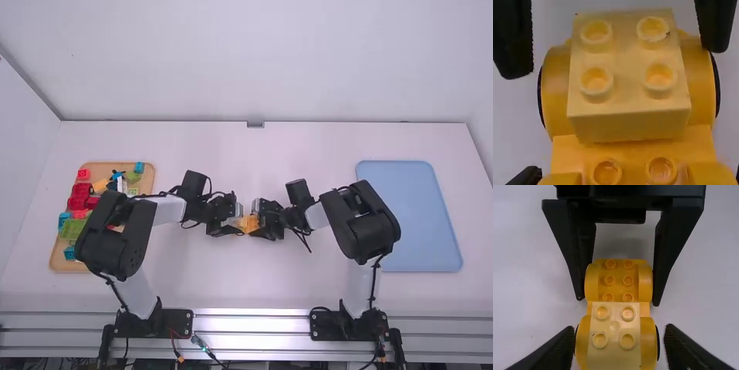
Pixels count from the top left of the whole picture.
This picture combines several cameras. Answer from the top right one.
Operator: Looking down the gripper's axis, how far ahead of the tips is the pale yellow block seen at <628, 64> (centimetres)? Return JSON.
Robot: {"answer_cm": 0.7}
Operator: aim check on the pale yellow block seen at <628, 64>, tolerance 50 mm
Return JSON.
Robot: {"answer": true}
